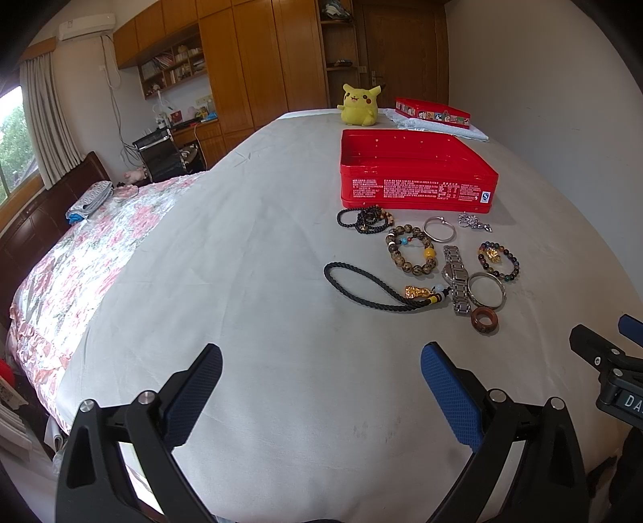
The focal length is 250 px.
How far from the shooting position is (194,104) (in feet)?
7.499

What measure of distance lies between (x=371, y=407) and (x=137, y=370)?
0.240 meters

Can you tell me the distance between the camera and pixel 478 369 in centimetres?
16.9

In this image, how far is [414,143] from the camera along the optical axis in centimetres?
46.4

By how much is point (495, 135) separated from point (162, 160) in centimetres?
293.3

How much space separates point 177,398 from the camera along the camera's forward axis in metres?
0.065

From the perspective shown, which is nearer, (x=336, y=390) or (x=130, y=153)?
(x=336, y=390)

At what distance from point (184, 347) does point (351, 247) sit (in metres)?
0.221

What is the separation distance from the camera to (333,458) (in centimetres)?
14.0

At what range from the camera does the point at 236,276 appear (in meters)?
0.280

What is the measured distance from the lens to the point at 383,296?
0.782 ft

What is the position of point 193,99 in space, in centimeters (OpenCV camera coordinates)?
(-162.7, -222.4, 223.5)

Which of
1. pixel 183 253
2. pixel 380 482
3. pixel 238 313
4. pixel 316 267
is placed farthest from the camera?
pixel 183 253

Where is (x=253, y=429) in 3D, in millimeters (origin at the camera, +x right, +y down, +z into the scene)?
(-53, 120, 160)

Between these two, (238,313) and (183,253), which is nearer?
(238,313)

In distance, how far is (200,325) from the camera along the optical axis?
23.5 centimetres

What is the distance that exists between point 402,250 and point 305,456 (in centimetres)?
23.8
